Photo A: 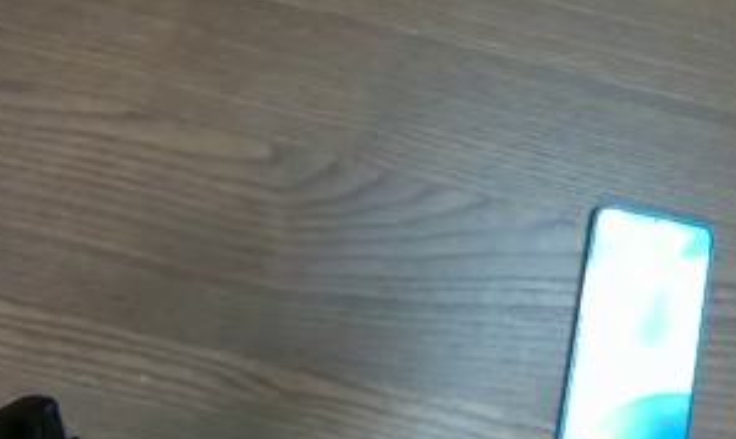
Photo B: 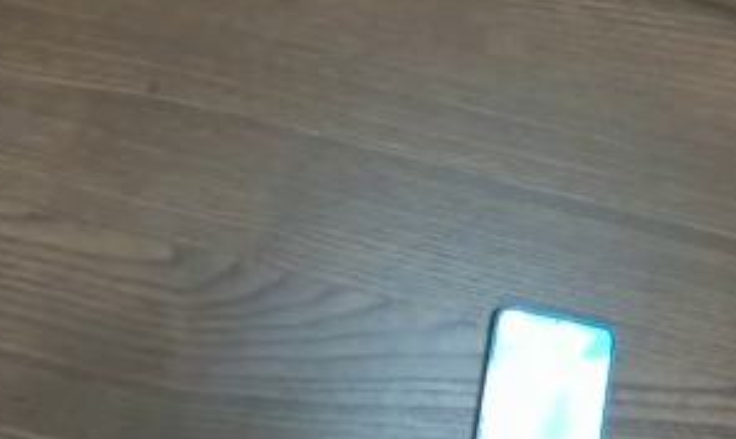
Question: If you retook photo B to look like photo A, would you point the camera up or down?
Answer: Down

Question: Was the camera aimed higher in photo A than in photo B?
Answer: No

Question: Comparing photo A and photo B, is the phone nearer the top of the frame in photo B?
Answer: No

